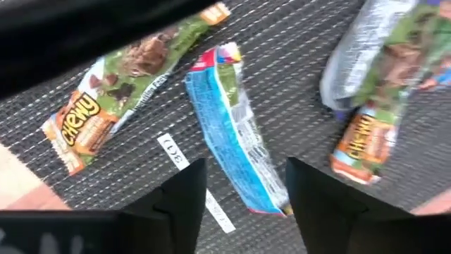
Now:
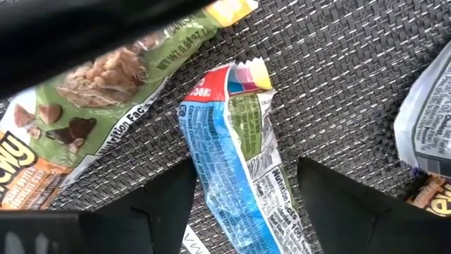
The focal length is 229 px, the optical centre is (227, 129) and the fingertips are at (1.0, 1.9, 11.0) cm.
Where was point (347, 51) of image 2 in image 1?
[288, 39]
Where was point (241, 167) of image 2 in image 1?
[227, 111]
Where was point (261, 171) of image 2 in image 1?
[240, 118]
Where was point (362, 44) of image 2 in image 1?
[297, 35]
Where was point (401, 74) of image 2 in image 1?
[323, 53]
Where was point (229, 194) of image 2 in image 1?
[220, 132]
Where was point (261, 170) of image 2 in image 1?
[240, 118]
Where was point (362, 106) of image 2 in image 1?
[302, 75]
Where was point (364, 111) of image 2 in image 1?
[304, 79]
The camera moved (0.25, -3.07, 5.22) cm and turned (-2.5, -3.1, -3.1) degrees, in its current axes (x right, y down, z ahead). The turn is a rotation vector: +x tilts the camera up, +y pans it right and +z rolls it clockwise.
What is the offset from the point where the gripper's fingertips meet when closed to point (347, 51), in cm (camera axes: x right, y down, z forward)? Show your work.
Match in image 1: (288, 39)
Lens distortion: small
Corrected for the turn = (288, 39) rotated by (2.5, 3.1, 3.1) degrees = (308, 30)
Parallax in x = 308 − 347 = -39 px
Pixels from centre = 308 − 227 = 81 px
Depth = (focal length × move right − pixels from centre × move ahead) / parallax = (229 × 0.25 − 81 × 5.22) / (-39) = (57.25 − 422.82) / (-39) = -365.57 / (-39) = 9.4 cm
Right of the camera = (x − centre x) × depth / focal length = (347 − 227) × 9.4 / 229 = 4.9 cm
Down from the camera = (y − centre y) × depth / focal length = (51 − 129) × 9.4 / 229 = -3.2 cm
From the fingertips = (right, down, depth) − fingertips = (4.9, -3.2, 9.4) − (1.0, 1.9, 11.0) = (3.9, -5.1, -1.6) cm
Between the fingers? no
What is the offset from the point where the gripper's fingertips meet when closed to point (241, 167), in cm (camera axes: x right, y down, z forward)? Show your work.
Match in image 1: (227, 111)
Lens distortion: small
Corrected for the turn = (227, 111) rotated by (2.5, 3.1, 3.1) degrees = (241, 101)
Parallax in y = 101 − 167 = -66 px
Pixels from centre = 101 − 129 = -28 px
Depth = (focal length × move down − pixels from centre × move ahead) / parallax = (229 × (-3.07) − (-28) × 5.22) / (-66) = (-703.03 − (-146.16)) / (-66) = -556.87 / (-66) = 8.4 cm
Right of the camera = (x − centre x) × depth / focal length = (241 − 227) × 8.4 / 229 = 0.5 cm
Down from the camera = (y − centre y) × depth / focal length = (167 − 129) × 8.4 / 229 = 1.4 cm
From the fingertips = (right, down, depth) − fingertips = (0.5, 1.4, 8.4) − (1.0, 1.9, 11.0) = (-0.5, -0.5, -2.6) cm
Between the fingers? maybe
